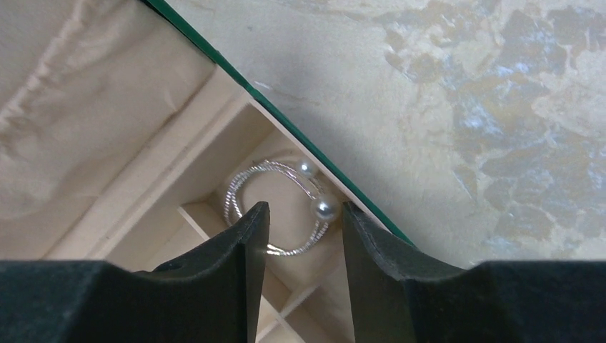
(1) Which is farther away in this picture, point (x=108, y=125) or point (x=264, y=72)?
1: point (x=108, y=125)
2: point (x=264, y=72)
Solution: 2
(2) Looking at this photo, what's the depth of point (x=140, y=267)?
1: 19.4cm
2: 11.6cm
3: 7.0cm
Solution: 1
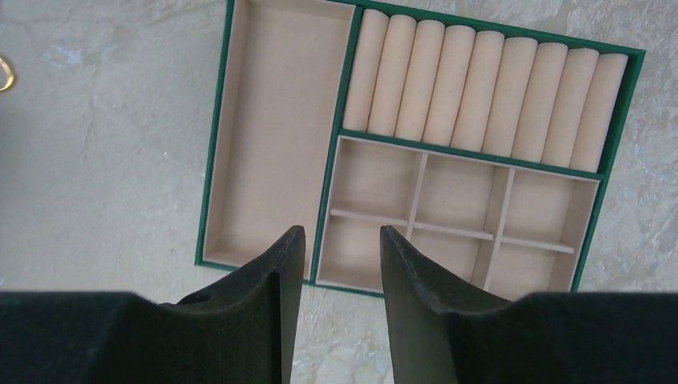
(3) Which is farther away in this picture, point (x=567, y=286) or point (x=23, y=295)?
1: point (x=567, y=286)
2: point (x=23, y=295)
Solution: 1
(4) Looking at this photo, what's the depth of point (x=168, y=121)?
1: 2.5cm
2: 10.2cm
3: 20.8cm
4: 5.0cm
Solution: 3
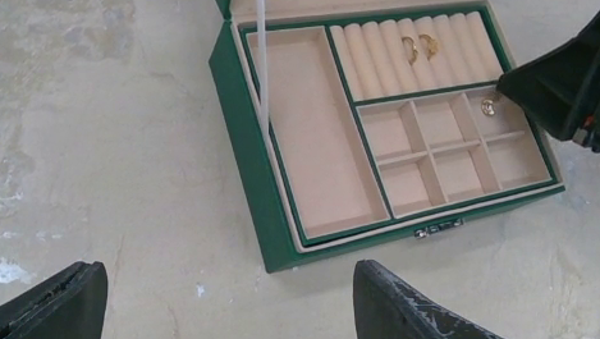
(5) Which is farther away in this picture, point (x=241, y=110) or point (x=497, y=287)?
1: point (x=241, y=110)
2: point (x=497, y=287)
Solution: 2
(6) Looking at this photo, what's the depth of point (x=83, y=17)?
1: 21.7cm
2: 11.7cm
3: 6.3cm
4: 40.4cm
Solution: 4
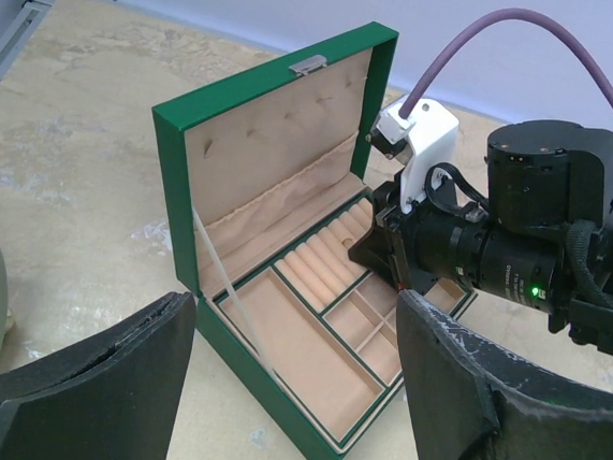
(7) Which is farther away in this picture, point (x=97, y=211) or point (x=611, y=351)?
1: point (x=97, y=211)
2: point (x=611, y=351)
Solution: 1
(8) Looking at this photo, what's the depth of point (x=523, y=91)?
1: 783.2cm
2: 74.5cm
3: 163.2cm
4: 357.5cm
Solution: 2
